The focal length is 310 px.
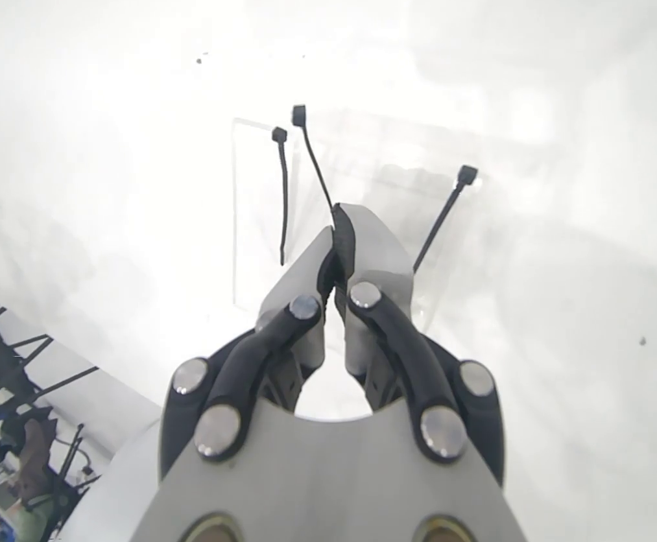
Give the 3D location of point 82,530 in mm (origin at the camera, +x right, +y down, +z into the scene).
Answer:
(-334, 348, 463)

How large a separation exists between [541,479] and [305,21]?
0.891 feet

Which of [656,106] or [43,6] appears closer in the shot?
[656,106]

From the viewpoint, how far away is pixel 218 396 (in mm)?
67

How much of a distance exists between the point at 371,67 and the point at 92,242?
0.283 m

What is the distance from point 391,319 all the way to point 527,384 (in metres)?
0.132

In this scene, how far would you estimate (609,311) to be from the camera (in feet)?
0.401

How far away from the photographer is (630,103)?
0.281ft

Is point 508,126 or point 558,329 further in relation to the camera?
point 558,329

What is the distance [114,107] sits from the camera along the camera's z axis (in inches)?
7.04

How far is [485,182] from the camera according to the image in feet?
0.381

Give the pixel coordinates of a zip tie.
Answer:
(313, 155)

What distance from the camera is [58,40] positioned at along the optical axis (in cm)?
17.1

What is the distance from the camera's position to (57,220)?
0.897ft

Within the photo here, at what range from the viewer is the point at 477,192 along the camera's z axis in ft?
0.391

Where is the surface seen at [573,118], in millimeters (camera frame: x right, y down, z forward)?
(88, -55, 94)

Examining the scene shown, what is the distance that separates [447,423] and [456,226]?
0.090 metres

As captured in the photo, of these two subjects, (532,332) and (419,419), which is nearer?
(419,419)
